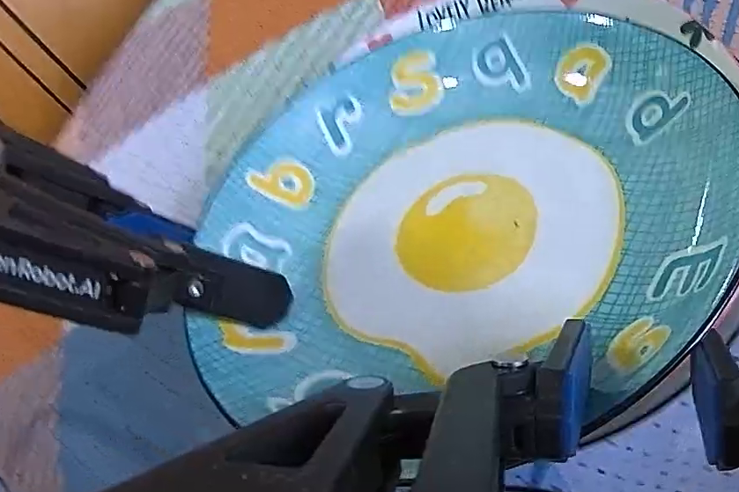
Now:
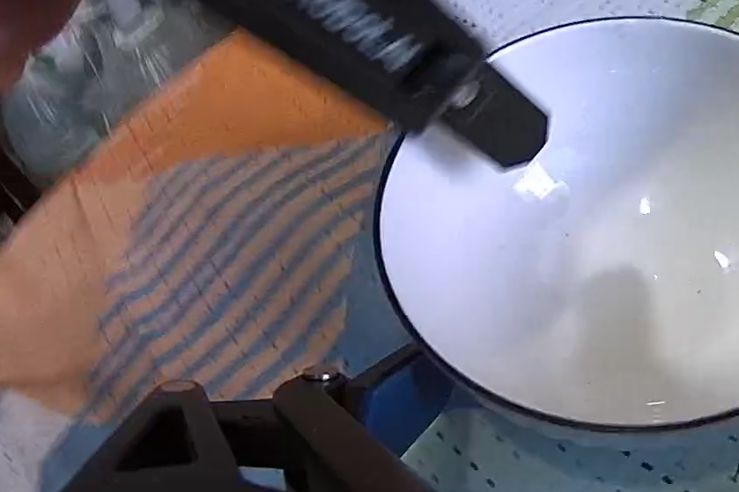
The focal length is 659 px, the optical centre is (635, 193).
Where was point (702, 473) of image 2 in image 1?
out of view
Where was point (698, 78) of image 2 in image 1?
hidden
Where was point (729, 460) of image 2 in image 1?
out of view
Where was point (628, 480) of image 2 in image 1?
out of view
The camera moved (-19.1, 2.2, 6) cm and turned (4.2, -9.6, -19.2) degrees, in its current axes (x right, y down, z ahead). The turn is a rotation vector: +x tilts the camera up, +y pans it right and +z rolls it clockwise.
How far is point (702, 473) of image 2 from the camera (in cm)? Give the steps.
Match in image 1: out of view, so can't triangulate
Estimated depth ≈ 16.3 cm
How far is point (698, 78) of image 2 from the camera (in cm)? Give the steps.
Match in image 1: hidden, so can't triangulate
Estimated depth ≈ 16.6 cm
